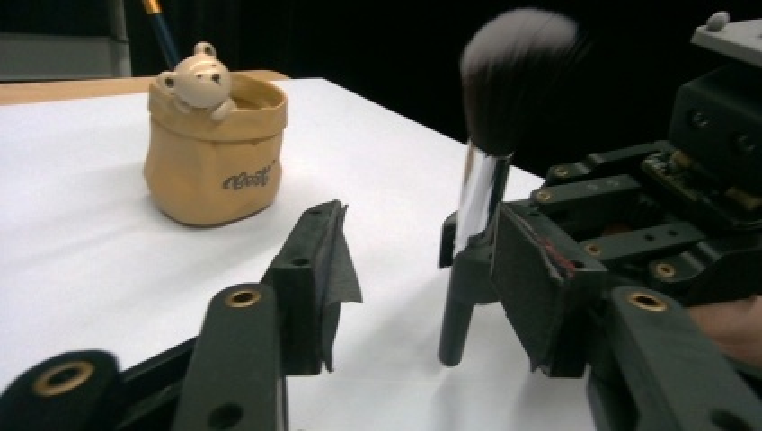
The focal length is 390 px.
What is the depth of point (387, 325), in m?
0.218
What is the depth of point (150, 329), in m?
0.179
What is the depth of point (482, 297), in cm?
13.9
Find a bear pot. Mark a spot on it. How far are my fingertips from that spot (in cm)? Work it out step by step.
Where the fingertips would meet: pixel (414, 241), depth ≈ 11.4 cm
Bear pot: pixel (216, 151), depth ≈ 21.9 cm
Ahead = object depth - fingertip depth = 21.9 - 11.4 = 10.5 cm
Right of the fingertips ≈ -10.2 cm
Down from the fingertips ≈ -4.4 cm
Total distance = √(ahead² + right² + down²) = √(10.5² + (-10.2)² + (-4.4)²) = 15.3 cm
